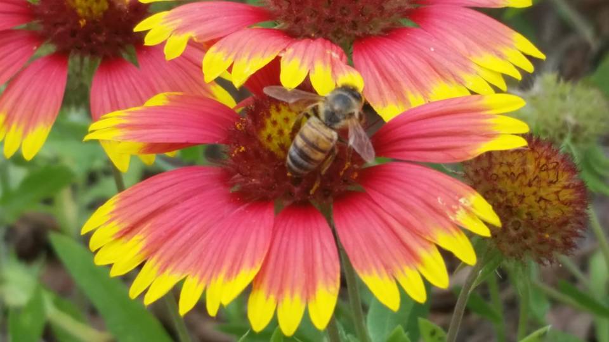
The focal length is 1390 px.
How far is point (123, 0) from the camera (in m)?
0.215
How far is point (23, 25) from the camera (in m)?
0.215
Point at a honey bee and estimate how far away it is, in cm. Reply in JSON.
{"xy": [323, 127], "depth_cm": 17.9}
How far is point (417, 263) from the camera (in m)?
0.165
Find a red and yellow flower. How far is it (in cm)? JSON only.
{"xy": [282, 211], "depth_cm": 17.8}
